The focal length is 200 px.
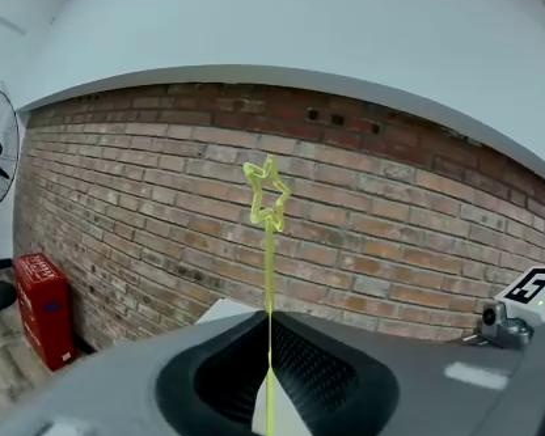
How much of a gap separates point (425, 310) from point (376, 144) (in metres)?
0.541

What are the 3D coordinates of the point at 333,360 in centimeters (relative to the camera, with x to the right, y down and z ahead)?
(2.1, 4.9, 5.8)

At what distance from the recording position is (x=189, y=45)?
468 mm

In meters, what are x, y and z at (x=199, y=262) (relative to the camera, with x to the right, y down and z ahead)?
(-0.237, 0.146, 0.613)

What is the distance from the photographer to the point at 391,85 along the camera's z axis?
1.279 feet

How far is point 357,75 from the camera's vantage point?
402 mm

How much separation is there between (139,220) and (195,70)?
55.4cm

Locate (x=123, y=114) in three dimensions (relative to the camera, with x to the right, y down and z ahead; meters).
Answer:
(-0.636, -0.449, 0.668)

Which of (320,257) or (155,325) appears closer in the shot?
(320,257)

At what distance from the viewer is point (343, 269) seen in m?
0.548

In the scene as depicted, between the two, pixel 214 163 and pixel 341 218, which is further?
pixel 214 163

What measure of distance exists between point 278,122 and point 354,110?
0.236 meters

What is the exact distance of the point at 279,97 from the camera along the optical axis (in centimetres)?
57.0

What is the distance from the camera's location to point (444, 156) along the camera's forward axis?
0.496 metres

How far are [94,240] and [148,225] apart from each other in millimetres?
354

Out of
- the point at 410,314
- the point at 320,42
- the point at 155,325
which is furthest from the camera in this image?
the point at 155,325

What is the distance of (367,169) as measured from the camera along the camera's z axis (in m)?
0.536

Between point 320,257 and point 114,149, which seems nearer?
point 320,257

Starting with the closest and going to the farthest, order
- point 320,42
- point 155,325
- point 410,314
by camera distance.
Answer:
point 320,42 → point 410,314 → point 155,325

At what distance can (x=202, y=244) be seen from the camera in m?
0.611

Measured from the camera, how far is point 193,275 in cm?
61.7

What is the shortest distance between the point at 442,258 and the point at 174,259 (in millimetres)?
868

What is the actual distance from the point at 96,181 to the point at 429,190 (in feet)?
4.171
